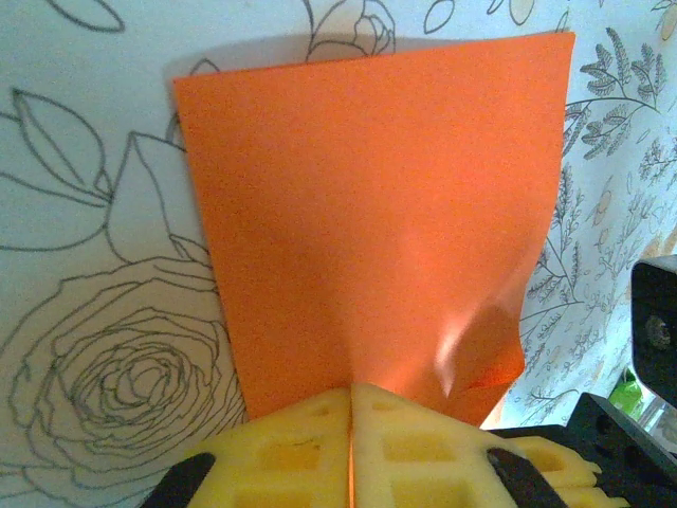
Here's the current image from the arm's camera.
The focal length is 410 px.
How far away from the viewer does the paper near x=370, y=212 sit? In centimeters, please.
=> Close to 7.6 centimeters.
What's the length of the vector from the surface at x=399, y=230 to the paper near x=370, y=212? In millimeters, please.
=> Close to 10 millimeters.
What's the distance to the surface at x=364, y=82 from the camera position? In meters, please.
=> Around 0.065 meters.
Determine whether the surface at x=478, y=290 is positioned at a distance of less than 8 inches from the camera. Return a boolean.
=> true
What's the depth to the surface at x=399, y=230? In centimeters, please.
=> Close to 8.3 centimeters.
